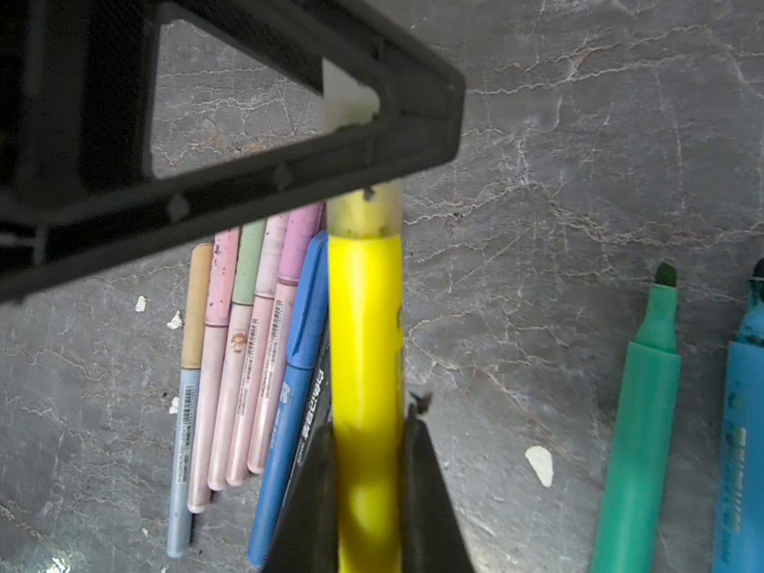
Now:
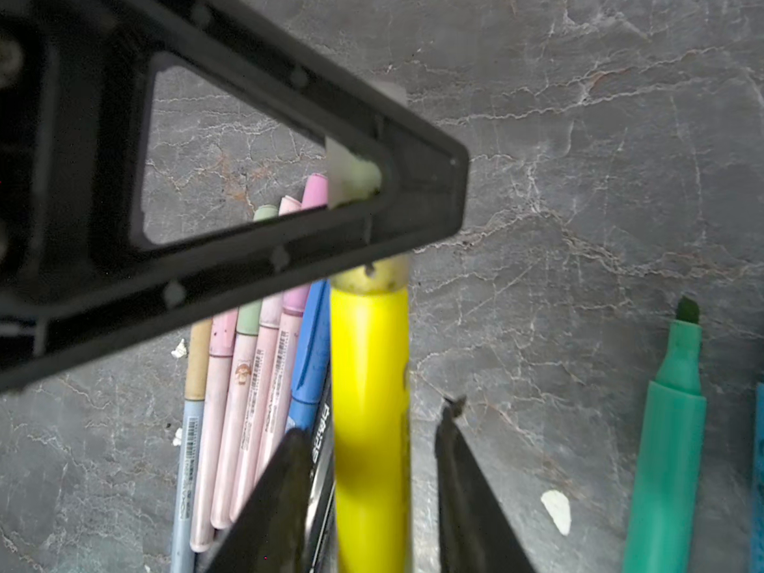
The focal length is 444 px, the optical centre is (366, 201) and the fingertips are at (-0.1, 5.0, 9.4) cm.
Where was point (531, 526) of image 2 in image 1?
[515, 480]
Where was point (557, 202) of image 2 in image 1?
[545, 174]
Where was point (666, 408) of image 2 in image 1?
[644, 366]
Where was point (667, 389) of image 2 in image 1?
[645, 348]
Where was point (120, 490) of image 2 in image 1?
[116, 457]
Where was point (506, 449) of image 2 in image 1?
[493, 409]
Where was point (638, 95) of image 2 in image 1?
[624, 71]
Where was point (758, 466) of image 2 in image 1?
[727, 418]
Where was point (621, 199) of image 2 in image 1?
[606, 171]
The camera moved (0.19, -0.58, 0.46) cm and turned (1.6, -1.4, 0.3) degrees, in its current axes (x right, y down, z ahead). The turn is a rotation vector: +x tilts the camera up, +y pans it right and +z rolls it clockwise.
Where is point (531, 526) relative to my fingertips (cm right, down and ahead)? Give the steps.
Same point in image 1: (515, 480)
Lens distortion: small
With the camera's turn undone = (515, 480) rotated by (-1.6, 1.4, -0.3) degrees = (532, 499)
Parallax in y = 499 - 526 = -27 px
Pixels from centre = 499 - 201 = 298 px
Depth = (focal length * move down - pixels from centre * move ahead) / parallax = (444 * (-0.58) - 298 * 0.46) / (-27) = (-257.52 - 137.08) / (-27) = -394.6 / (-27) = 14.6 cm
Right of the camera ≈ 5.4 cm
Down from the camera ≈ 10.1 cm
From the fingertips = (right, down, depth) - fingertips = (5.4, 10.1, 14.6) - (-0.1, 5.0, 9.4) = (5.5, 5.1, 5.2) cm
Would the fingertips close on that exact spot? no
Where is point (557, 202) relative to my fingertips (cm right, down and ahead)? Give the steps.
Same point in image 1: (545, 174)
Lens distortion: small, but non-square pixels can throw off triangulation
Estimated depth ≈ 17.0 cm
Right of the camera = (x - centre x) * depth / focal length = (557 - 366) * 17.0 / 444 = 7.3 cm
Down from the camera = (y - centre y) * depth / focal length = (202 - 201) * 17.0 / 444 = 0.0 cm
From the fingertips = (right, down, depth) - fingertips = (7.3, 0.0, 17.0) - (-0.1, 5.0, 9.4) = (7.4, -5.0, 7.6) cm
Would the fingertips close on that exact spot? no
